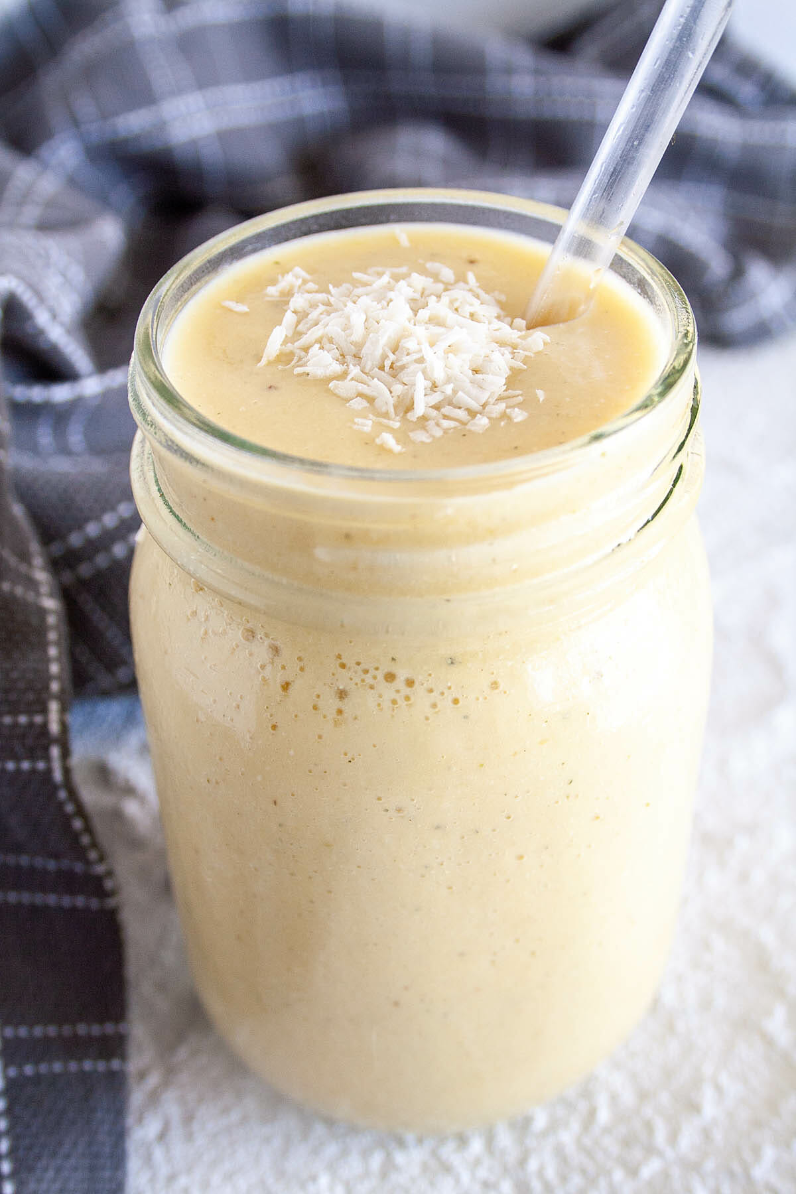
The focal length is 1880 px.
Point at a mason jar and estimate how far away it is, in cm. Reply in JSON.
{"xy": [424, 720], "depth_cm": 25.6}
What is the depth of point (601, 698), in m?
0.265
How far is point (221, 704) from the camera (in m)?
0.266
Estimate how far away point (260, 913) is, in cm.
28.8
